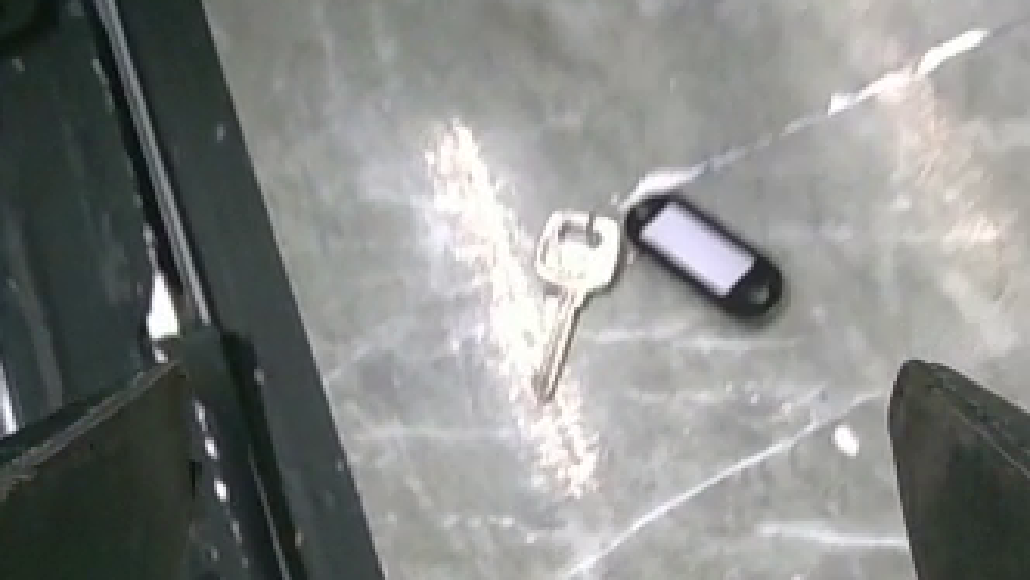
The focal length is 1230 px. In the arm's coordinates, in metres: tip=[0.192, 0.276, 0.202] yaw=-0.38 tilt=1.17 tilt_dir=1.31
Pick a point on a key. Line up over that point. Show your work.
Key: at (581, 246)
Going straight down, the gripper lands at: (761, 497)
Error right in the image: about -0.048 m
Error up in the image: about 0.070 m
Image right, in the arm's axes = (cos(yaw), sin(yaw)) = (cos(-0.38), sin(-0.38)) = (0.929, -0.371)
Image up, in the arm's axes = (-sin(yaw), cos(yaw)) = (0.371, 0.929)
Move = error right * image right + error up * image up = -0.048 * (0.929, -0.371) + 0.070 * (0.371, 0.929) = (-0.019, 0.083) m
New position = tip + move = (0.192, 0.276) + (-0.019, 0.083) = (0.173, 0.359) m
Length of the move = sqrt((-0.019)^2 + 0.083^2) = 0.085 m
Lined up before moving (within 0.02 m)? 0.085 >= 0.02, so no
